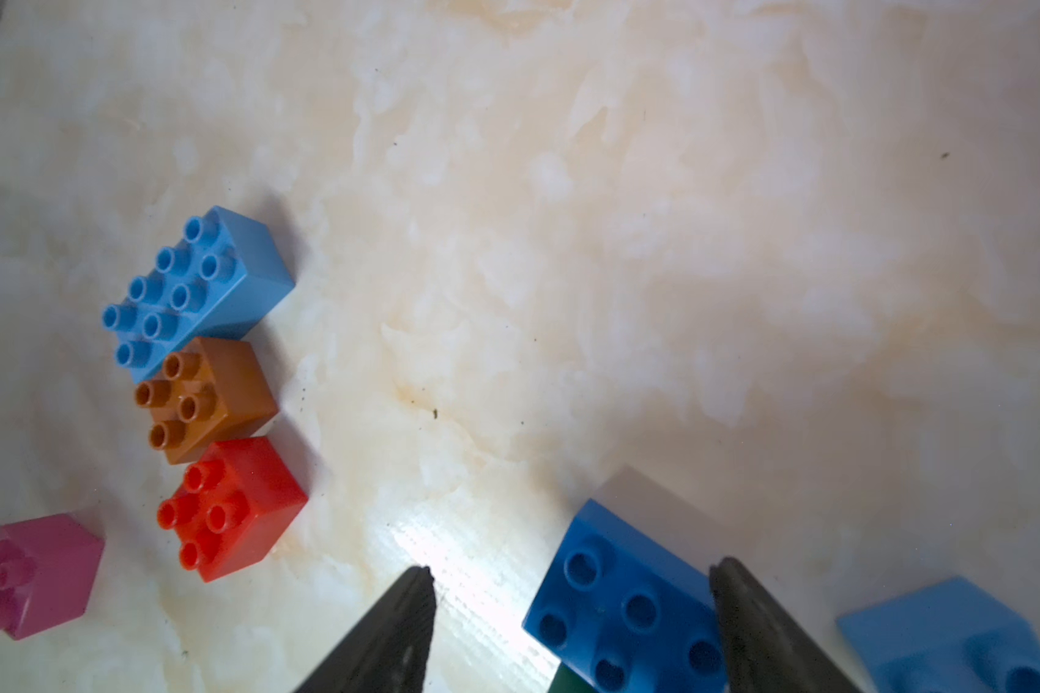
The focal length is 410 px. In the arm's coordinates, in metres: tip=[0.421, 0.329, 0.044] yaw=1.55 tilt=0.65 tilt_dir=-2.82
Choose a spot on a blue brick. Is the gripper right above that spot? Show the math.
Blue brick: pixel (629, 611)
Going straight down, the gripper lands at: (587, 578)
Gap right in the picture: about 0.010 m
Gap up in the picture: about -0.008 m
Picture right, in the arm's axes = (cos(yaw), sin(yaw)) = (cos(1.55), sin(1.55)) = (0.021, 1.000)
Picture up, in the arm's axes = (-sin(yaw), cos(yaw)) = (-1.000, 0.021)
Move = gap right * picture right + gap up * picture up = 0.010 * (0.021, 1.000) + (-0.008) * (-1.000, 0.021) = (0.008, 0.010) m
New position = tip + move = (0.421, 0.329) + (0.008, 0.010) = (0.429, 0.339) m
Length of the move = sqrt(0.008^2 + 0.010^2) = 0.013 m
Lined up (within 0.02 m)? 0.013 < 0.02, so yes
